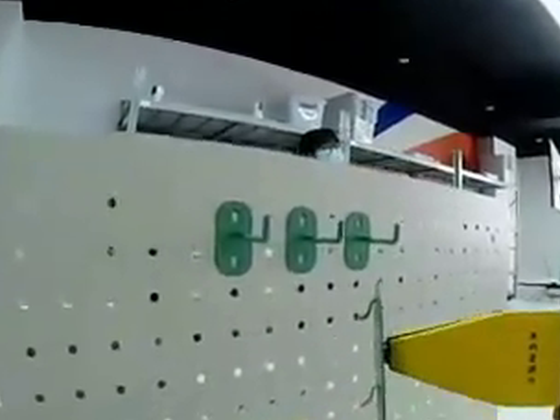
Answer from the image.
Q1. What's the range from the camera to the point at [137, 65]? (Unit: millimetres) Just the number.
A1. 2555

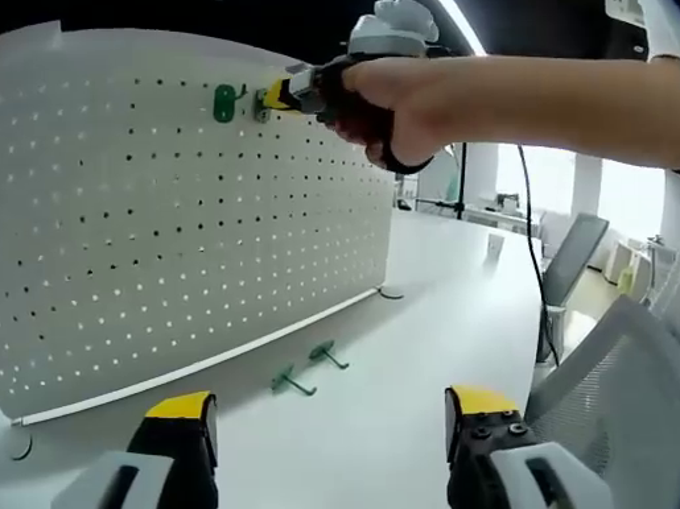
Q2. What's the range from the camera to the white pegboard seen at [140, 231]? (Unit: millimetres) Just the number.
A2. 222

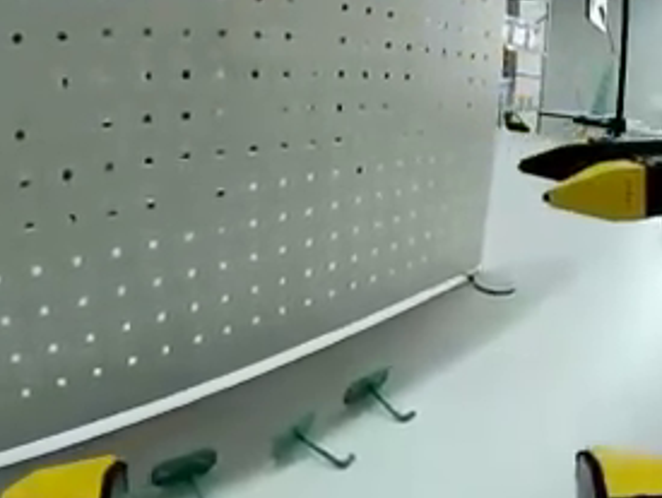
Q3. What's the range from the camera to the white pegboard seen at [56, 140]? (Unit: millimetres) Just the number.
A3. 247

